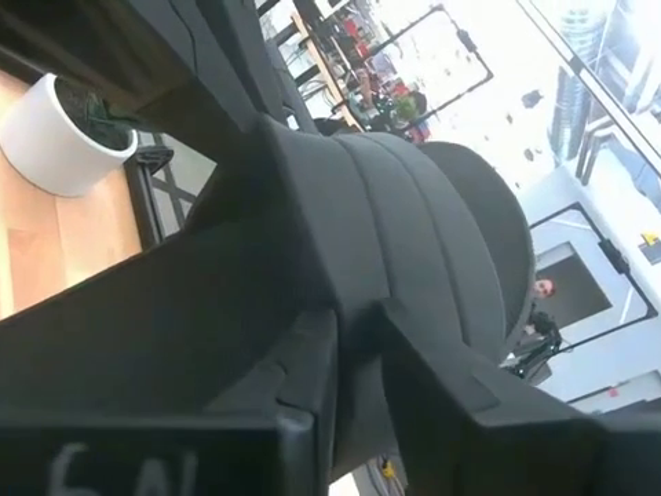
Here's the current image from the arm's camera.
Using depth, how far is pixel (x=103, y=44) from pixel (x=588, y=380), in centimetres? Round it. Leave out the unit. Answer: 400
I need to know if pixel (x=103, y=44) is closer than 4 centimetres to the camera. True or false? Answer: False
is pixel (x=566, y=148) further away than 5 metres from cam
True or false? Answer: False
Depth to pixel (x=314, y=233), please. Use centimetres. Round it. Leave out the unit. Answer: 10
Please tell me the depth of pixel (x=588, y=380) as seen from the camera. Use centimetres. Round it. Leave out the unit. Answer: 342
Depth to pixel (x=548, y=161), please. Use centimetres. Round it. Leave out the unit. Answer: 368
